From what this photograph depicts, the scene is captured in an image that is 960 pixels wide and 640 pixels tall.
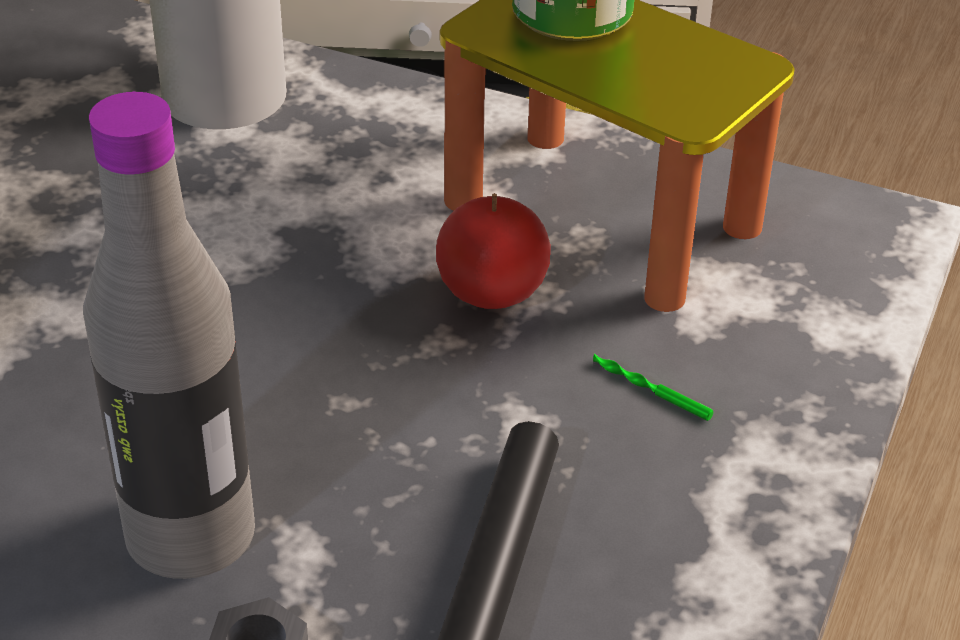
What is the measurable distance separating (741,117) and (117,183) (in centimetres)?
34.6

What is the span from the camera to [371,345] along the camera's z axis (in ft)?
2.897

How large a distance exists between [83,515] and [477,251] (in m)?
0.237

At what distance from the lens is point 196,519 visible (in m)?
0.739

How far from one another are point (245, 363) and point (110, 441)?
0.512ft

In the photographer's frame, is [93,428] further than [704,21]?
No

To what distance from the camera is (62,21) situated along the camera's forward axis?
3.673 feet

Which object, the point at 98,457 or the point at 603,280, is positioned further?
the point at 603,280

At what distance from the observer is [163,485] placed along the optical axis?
0.722 meters

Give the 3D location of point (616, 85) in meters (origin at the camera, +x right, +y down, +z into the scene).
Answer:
(0.070, -0.121, 0.871)

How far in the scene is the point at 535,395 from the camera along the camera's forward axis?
856mm

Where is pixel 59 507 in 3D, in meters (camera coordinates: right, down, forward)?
(-0.197, 0.088, 0.794)

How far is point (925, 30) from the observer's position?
9.422ft

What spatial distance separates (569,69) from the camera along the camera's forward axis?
88.1 centimetres

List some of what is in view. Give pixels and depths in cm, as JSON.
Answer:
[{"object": "bottle", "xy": [164, 356], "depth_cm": 67.5}]

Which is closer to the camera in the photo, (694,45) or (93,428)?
(93,428)

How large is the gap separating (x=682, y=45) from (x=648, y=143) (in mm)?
130

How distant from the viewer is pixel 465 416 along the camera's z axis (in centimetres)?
84.4
